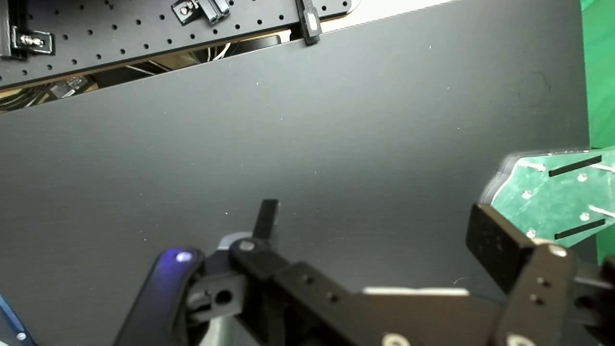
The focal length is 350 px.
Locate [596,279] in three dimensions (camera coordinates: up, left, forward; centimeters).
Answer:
(-3.3, -9.0, 11.0)

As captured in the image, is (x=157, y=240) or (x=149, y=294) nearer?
(x=149, y=294)

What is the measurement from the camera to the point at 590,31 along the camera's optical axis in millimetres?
562

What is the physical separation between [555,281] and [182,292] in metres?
0.097

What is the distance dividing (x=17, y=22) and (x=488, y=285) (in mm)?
800

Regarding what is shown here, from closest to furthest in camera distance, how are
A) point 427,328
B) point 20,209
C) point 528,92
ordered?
point 427,328, point 20,209, point 528,92

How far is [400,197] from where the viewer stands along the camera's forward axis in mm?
567

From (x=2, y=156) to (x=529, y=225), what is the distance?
30.35 inches

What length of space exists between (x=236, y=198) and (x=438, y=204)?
1.072 feet

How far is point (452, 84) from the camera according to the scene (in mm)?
544

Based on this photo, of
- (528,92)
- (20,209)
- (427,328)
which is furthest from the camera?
(528,92)

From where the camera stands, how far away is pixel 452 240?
23.57 inches

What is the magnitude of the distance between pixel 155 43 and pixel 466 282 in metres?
0.618

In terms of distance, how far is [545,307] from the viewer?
8.2 centimetres

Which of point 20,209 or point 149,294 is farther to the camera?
point 20,209

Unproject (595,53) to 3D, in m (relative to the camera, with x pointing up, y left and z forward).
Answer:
(0.197, -0.460, 0.569)

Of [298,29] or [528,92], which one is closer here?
[298,29]

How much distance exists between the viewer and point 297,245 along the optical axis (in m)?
0.554

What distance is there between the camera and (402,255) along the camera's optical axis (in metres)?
0.588

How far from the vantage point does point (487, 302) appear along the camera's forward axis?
0.305ft

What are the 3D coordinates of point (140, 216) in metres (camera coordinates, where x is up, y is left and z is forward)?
(-0.058, 0.243, 0.506)

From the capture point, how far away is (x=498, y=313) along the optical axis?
0.081m

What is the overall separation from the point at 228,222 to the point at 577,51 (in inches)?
24.32
